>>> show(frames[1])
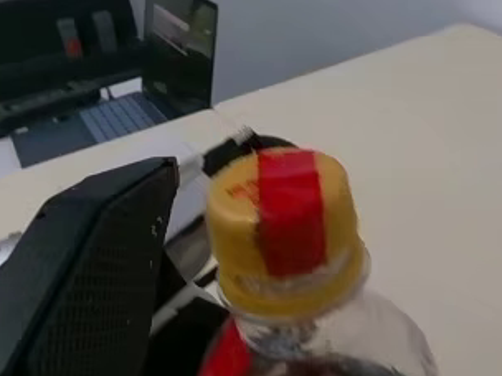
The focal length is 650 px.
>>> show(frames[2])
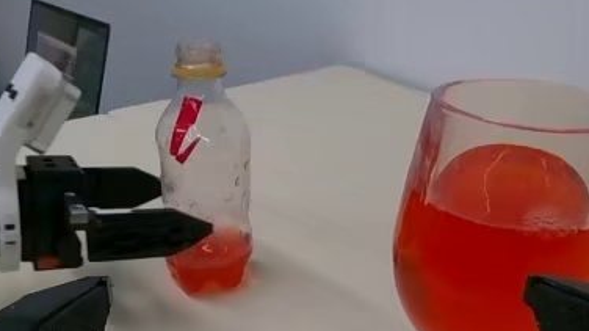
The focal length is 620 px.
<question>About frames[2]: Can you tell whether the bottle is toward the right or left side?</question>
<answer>Left.</answer>
